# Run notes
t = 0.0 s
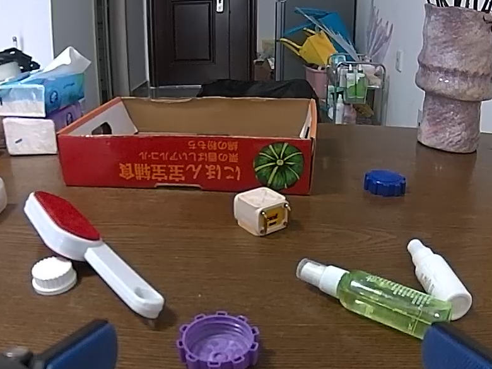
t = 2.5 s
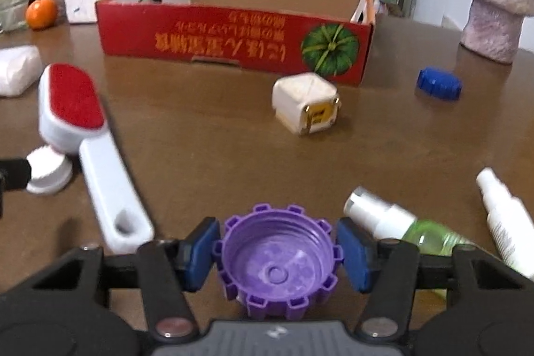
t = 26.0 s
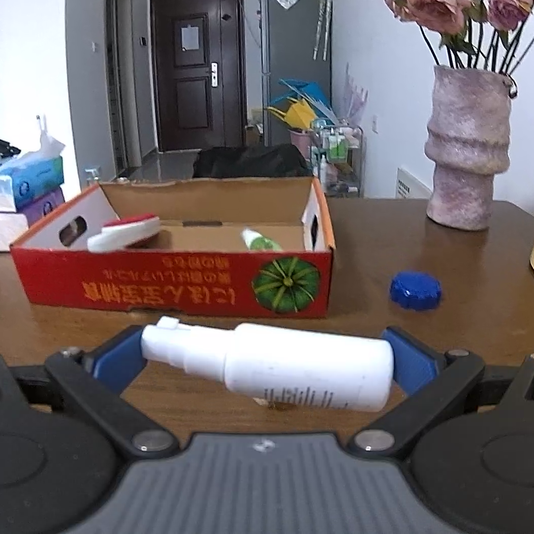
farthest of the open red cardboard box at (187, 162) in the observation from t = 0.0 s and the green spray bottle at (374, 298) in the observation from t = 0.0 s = open red cardboard box
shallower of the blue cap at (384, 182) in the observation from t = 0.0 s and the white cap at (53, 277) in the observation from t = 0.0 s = white cap
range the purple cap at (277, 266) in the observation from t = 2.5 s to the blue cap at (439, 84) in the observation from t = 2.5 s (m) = 0.31
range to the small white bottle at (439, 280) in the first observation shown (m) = 0.36
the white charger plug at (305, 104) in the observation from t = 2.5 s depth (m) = 0.27
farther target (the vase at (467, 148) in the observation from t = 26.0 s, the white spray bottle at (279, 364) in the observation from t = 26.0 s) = vase
